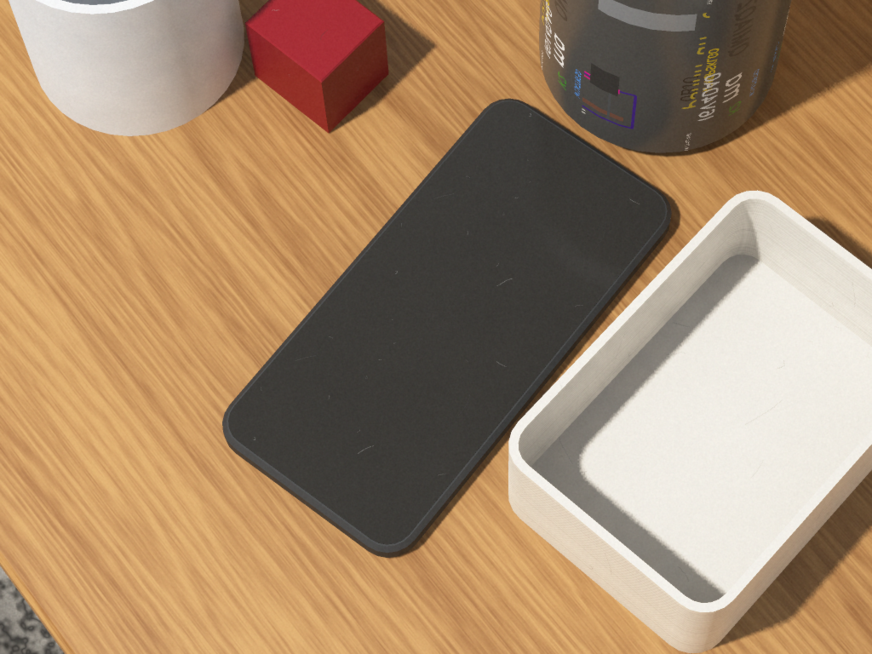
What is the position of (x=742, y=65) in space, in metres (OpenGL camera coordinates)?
(0.093, 0.079, -0.702)

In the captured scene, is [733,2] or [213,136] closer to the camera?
[733,2]

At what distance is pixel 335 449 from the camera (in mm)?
701

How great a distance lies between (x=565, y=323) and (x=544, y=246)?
0.027 metres

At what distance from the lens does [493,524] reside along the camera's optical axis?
698 millimetres

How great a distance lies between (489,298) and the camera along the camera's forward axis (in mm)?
719

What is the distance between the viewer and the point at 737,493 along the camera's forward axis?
2.287 ft

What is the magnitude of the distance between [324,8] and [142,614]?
198 mm

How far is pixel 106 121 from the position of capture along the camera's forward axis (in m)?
0.747

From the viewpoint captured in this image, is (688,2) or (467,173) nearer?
(688,2)

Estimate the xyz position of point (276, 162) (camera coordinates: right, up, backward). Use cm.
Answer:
(-5.2, 5.3, -74.9)

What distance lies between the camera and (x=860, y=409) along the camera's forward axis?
0.707 m

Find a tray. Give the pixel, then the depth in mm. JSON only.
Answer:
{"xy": [708, 423], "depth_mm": 706}

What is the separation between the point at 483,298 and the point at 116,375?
0.382 feet

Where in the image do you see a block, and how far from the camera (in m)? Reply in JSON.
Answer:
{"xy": [318, 54], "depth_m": 0.725}

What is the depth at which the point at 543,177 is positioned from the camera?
73.5 cm

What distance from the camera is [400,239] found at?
2.388ft

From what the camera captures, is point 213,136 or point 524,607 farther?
point 213,136

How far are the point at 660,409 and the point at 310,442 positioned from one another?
0.107 meters
